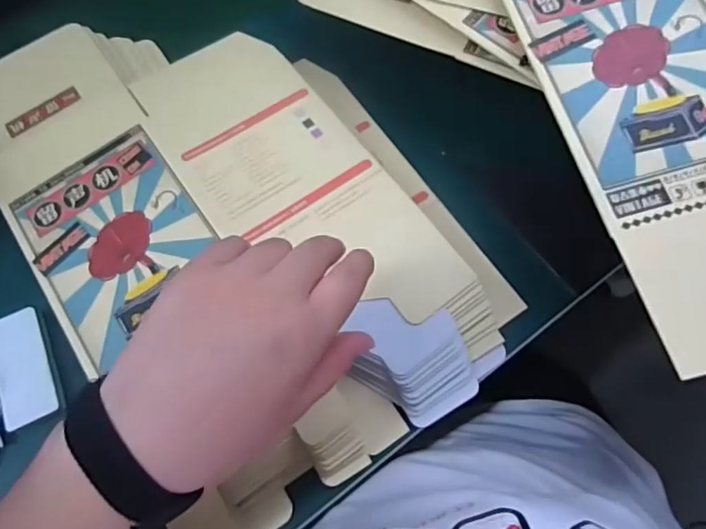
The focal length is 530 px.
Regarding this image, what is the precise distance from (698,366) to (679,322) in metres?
0.03

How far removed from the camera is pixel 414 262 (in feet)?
1.42

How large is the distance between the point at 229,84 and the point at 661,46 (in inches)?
13.89

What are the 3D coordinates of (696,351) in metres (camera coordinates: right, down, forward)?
(0.205, 0.050, 0.335)

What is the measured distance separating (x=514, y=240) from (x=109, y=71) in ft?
1.37

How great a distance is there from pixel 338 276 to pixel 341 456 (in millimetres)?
198

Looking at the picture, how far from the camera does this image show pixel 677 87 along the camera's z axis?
1.232 ft

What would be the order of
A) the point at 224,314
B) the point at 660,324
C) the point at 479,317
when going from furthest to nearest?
the point at 479,317
the point at 660,324
the point at 224,314

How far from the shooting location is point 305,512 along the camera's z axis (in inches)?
16.28

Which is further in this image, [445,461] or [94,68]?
[94,68]

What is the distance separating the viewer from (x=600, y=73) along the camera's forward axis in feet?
1.25

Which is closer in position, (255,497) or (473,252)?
(255,497)

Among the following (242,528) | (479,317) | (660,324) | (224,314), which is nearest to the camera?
(224,314)

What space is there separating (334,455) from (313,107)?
294 millimetres

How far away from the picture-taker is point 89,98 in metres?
0.47

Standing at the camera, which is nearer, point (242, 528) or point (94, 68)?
point (242, 528)

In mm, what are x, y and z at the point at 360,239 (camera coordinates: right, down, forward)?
(5, -22, 434)

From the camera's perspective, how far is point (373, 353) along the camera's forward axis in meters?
0.41

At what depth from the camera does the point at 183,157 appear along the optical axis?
17.53 inches

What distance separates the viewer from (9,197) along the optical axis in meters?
0.43

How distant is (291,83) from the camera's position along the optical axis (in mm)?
486

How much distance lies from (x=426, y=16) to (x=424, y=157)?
0.453ft

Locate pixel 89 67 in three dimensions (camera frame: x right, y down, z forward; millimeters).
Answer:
(-255, -190, 481)
